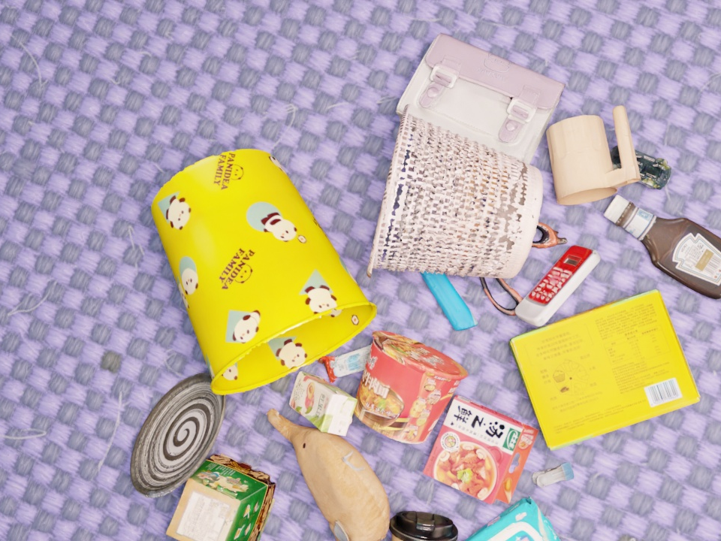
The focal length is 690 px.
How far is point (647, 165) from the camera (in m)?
0.951
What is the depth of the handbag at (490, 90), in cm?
96.8
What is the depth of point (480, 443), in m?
0.918
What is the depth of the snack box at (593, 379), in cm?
92.7
